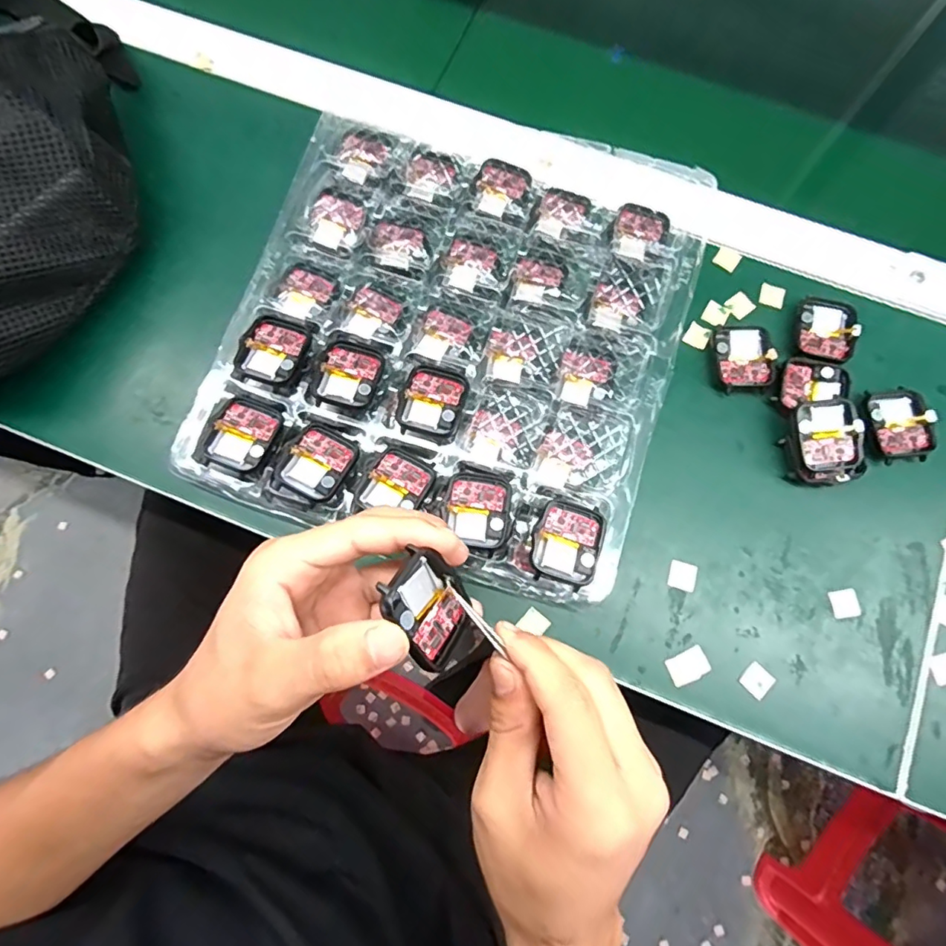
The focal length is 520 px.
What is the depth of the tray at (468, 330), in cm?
33.8
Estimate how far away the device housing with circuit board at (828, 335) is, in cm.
34.1
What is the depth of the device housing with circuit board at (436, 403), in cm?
31.8
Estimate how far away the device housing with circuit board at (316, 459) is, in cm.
31.0
